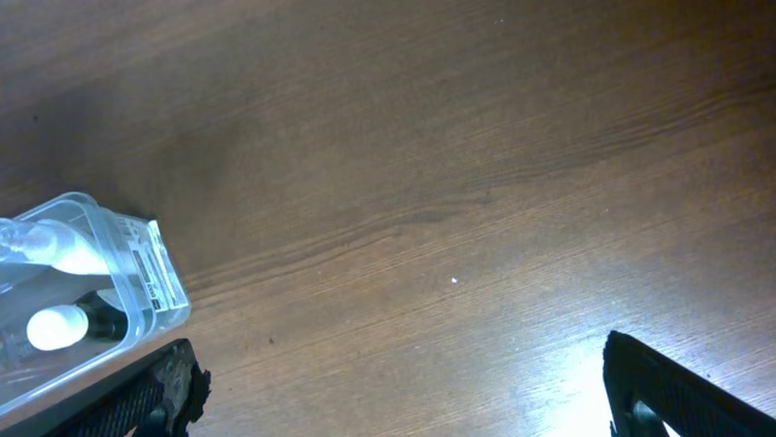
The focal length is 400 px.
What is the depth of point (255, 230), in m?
0.399
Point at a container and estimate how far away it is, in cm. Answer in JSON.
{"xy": [39, 287], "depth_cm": 40.4}
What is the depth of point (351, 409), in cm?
37.6
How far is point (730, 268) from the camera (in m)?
0.373
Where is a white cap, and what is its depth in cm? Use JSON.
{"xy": [57, 325], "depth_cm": 28.1}
